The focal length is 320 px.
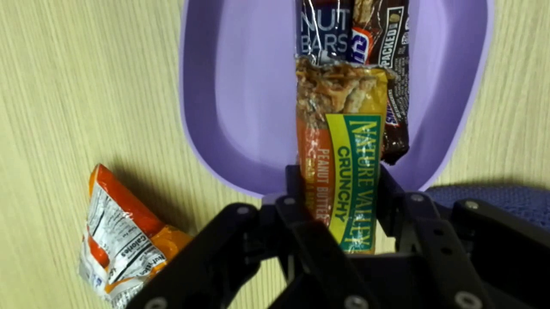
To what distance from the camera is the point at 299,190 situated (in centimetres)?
14.0

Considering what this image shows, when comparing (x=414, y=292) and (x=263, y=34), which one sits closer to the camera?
(x=414, y=292)

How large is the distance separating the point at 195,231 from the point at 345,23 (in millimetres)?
211

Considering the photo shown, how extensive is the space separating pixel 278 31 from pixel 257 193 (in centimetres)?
11.7

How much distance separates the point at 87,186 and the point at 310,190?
0.232 m

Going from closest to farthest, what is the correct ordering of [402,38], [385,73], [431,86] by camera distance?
1. [385,73]
2. [402,38]
3. [431,86]

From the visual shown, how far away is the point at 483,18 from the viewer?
7.25 inches

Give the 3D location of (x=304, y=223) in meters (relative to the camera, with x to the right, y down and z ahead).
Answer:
(0.009, 0.023, 0.105)

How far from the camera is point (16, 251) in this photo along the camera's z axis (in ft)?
1.053

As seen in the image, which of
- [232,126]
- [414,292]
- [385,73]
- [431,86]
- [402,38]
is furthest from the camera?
[232,126]

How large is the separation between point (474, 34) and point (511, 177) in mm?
110

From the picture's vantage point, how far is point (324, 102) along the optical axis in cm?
14.0

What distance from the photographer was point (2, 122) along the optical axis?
279 millimetres

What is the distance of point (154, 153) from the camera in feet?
0.870

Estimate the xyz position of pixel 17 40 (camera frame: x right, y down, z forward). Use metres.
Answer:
(-0.209, -0.092, 0.254)

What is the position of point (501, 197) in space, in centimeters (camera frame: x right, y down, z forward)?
(16.0, 3.1, 22.6)

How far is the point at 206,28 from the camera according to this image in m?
0.217

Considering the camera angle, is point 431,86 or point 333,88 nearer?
point 333,88

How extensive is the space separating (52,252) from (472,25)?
1.325 ft

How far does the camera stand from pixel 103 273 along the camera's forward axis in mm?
249

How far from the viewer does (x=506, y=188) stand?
226 millimetres

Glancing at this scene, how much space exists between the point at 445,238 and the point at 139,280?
0.220 meters

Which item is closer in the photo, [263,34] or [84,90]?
[263,34]
